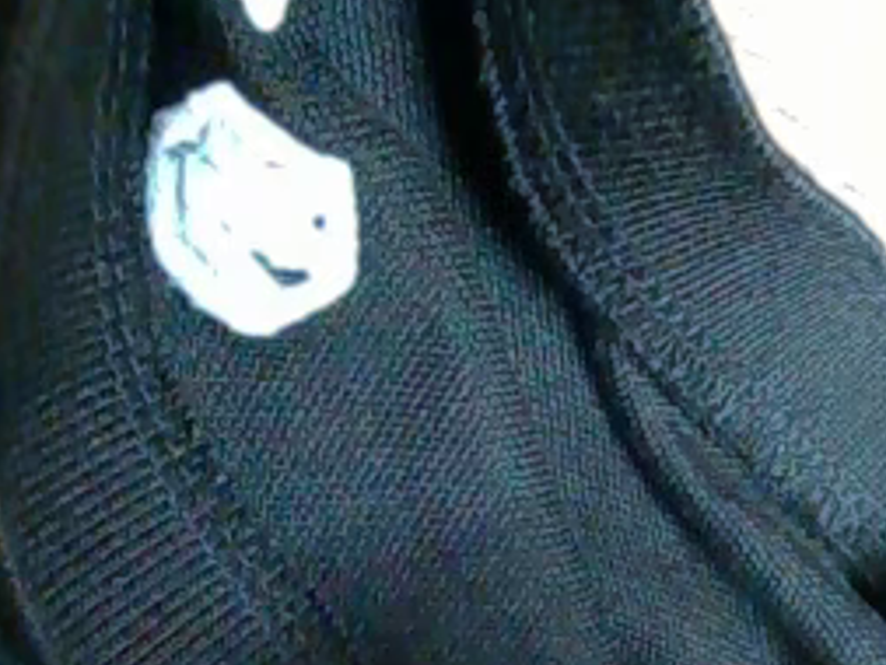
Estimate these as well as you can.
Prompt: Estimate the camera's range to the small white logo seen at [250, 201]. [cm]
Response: 8.3 centimeters.

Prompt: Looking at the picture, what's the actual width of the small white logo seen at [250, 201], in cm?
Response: 1.7 centimeters.

